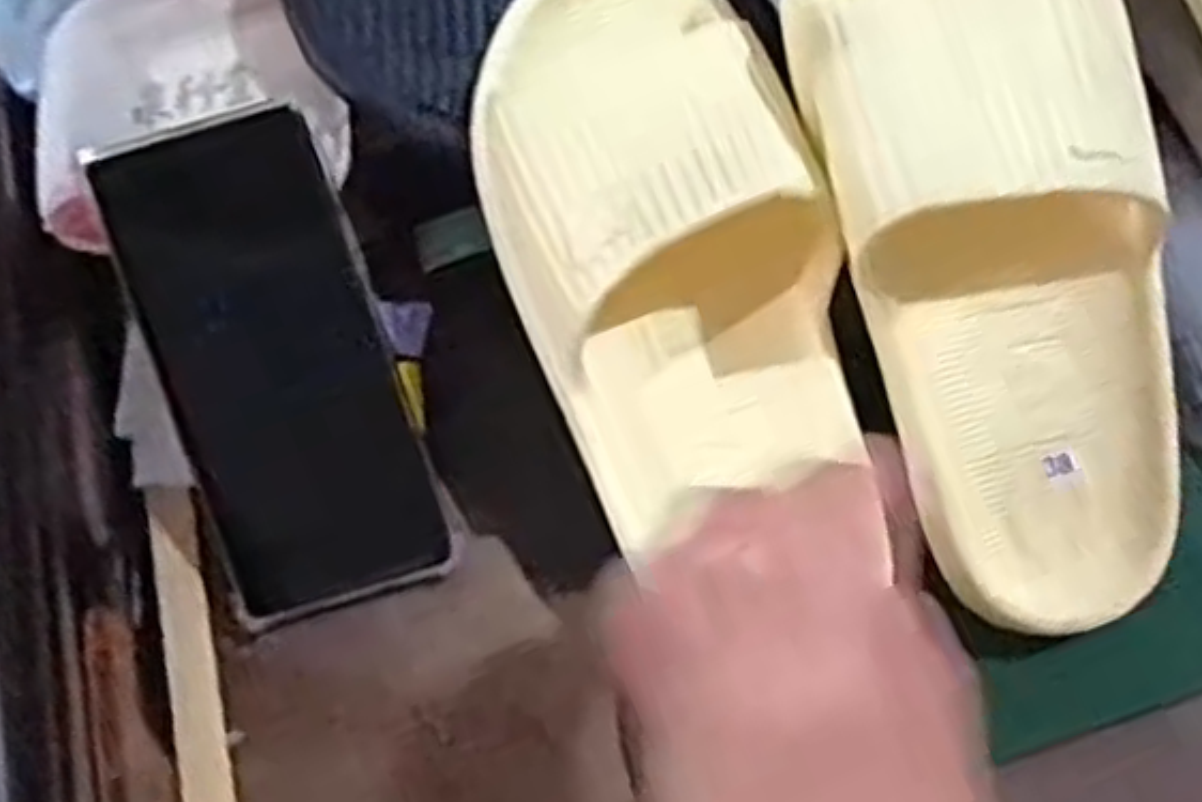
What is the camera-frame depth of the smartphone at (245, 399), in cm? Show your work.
Opposite edges: (189, 125), (356, 602)
Physical span across the line of sight: about 16.9 cm
Span in pixels = sqrt((356 - 189)^2 + (602 - 125)^2) = 505 px
Focal length: about 1260 px
Distance = focal length * physical span / span in pixels = 1260 * 16.9 / 505 = 42.2 cm
